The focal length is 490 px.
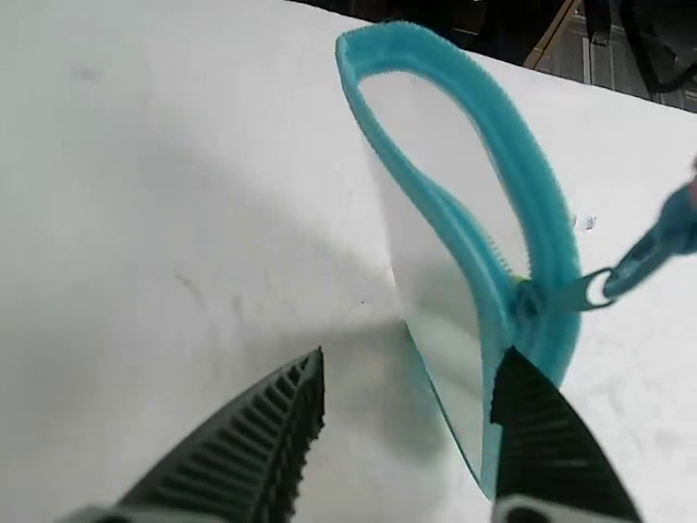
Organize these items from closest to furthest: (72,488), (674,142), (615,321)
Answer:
(72,488), (615,321), (674,142)

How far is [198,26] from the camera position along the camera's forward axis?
42.5cm

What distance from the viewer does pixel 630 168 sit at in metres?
0.40

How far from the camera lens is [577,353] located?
33.0 centimetres

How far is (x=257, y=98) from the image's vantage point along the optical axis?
398 millimetres

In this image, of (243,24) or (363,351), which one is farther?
(243,24)

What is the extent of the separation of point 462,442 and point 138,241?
0.25 m

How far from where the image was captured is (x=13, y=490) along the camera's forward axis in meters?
0.27

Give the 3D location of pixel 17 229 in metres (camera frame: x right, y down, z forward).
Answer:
(-0.223, -0.024, 0.333)

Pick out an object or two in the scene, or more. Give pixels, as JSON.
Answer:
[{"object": "pouch", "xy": [441, 337]}]

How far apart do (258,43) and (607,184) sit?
31.0 cm

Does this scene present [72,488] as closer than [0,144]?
Yes

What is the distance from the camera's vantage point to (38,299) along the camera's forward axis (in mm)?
314

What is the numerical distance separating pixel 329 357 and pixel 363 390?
2.9 centimetres

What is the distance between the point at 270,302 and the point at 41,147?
0.685ft

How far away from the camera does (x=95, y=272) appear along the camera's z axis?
325 millimetres

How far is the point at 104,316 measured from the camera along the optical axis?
0.31 metres

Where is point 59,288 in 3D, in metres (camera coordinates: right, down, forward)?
(-0.186, 0.015, 0.318)
